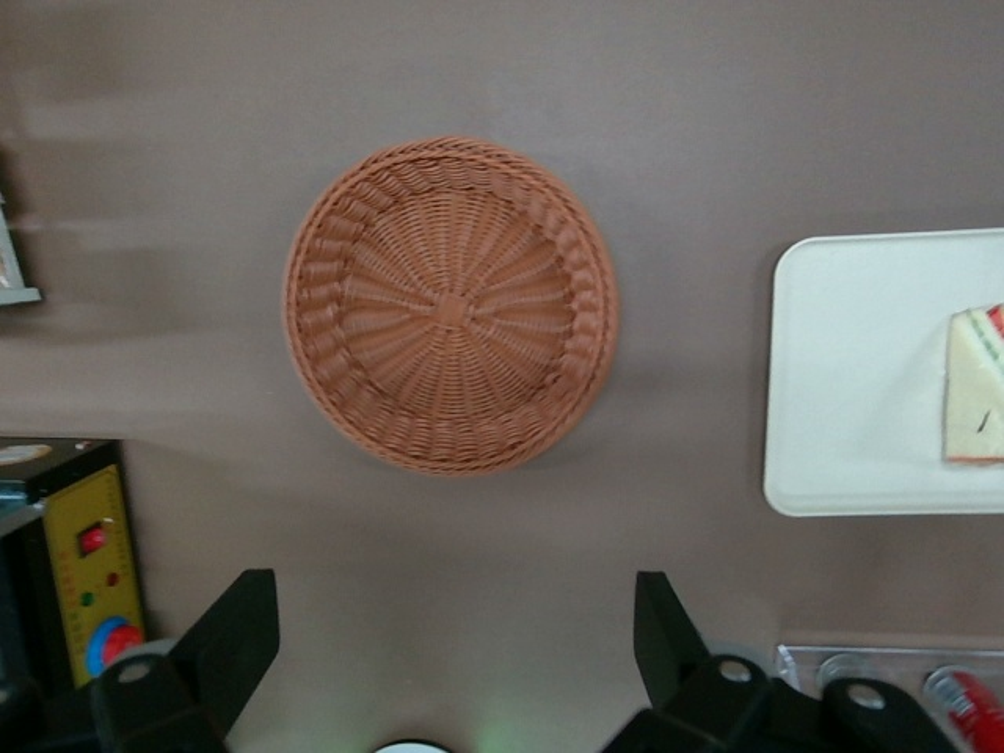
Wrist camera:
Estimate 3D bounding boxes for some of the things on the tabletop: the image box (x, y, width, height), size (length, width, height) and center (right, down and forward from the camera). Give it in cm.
- round wicker basket: [284, 138, 334, 337]; [28.3, 28.3, 6.1]; [-4.5, -5.7, 55.3] cm

